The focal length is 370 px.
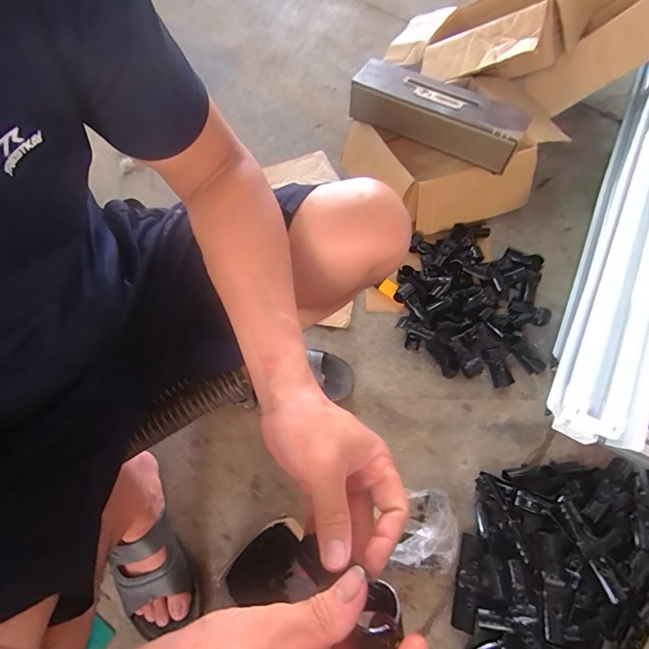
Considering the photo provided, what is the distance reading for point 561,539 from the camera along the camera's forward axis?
0.569 m

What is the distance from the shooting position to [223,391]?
20.36 inches

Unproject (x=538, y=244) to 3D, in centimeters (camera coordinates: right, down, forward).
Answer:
(53.5, -19.9, 91.2)

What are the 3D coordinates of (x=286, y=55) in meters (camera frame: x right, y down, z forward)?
(-0.132, -0.940, 1.275)

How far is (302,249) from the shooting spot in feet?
1.317

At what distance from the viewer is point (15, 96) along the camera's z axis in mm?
209

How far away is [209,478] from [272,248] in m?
0.489

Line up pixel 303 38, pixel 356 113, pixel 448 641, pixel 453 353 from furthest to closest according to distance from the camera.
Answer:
pixel 303 38
pixel 356 113
pixel 453 353
pixel 448 641

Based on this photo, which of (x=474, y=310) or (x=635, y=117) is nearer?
(x=474, y=310)

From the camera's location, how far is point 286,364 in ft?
0.989

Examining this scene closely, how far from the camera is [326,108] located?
112.9 cm

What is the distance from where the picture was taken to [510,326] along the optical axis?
0.742m

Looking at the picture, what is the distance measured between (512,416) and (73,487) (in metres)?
0.703

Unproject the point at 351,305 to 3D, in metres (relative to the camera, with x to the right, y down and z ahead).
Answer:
(0.057, -0.042, 0.788)

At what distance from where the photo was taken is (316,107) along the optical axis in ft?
3.706

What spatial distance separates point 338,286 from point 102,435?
0.316 m

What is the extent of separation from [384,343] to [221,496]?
421 mm

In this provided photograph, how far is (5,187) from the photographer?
226 mm

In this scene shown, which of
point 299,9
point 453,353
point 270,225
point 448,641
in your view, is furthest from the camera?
point 299,9

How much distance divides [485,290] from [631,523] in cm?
47.1

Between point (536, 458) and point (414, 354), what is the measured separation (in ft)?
0.939

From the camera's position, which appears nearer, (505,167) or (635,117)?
(505,167)

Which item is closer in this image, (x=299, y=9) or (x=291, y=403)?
(x=291, y=403)
